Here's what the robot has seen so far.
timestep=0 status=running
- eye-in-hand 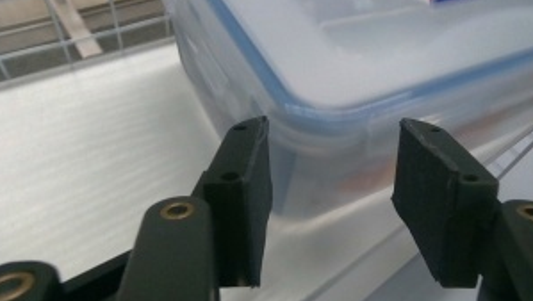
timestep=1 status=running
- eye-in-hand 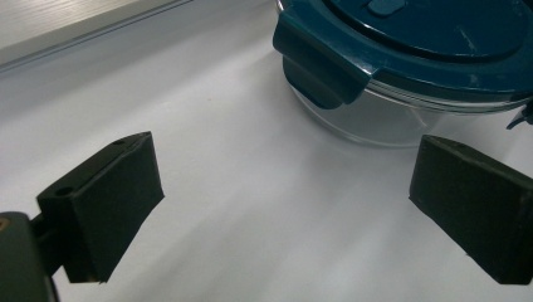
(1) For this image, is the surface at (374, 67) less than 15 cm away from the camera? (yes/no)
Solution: Yes
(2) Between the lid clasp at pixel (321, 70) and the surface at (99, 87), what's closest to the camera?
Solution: The lid clasp at pixel (321, 70)
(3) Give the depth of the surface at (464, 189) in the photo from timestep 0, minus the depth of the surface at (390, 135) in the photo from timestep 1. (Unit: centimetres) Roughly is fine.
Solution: -10 cm
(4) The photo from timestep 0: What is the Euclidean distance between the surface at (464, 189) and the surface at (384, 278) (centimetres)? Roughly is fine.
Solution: 29 cm
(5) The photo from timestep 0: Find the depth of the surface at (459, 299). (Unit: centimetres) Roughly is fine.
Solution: 34 cm
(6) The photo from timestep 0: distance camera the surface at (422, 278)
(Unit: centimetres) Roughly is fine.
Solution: 35 cm
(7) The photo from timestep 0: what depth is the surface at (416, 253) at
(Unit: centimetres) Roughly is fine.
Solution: 35 cm
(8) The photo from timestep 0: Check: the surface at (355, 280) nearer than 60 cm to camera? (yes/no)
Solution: Yes
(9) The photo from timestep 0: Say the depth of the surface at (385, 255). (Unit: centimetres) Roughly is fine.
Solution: 35 cm
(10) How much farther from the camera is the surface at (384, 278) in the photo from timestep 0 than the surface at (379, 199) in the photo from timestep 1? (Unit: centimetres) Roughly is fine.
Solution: 19 cm
